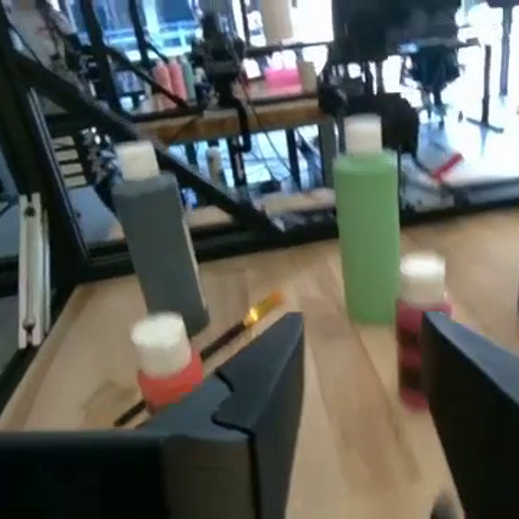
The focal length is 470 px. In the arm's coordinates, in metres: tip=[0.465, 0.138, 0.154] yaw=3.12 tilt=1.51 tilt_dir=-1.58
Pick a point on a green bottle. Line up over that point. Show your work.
Green bottle: pixel (365, 237)
Spot straight below the gripper: below the image
Gap right in the image ≈ 0.005 m
Gap up in the image ≈ 0.246 m
Image right, in the arm's axes = (cos(yaw), sin(yaw)) = (cos(3.12), sin(3.12)) = (-1.000, 0.022)
Image up, in the arm's axes = (-sin(yaw), cos(yaw)) = (-0.022, -1.000)
Move = gap right × image right + gap up × image up = 0.005 × (-1.000, 0.022) + 0.246 × (-0.022, -1.000) = (-0.010, -0.246) m
Goal = tip + move = (0.465, 0.138) + (-0.010, -0.246) = (0.455, -0.108) m
Length of the move = √((-0.010)² + (-0.246)²) = 0.246 m
Lined up already (within 0.02 m)? 0.246 ≥ 0.02, so no
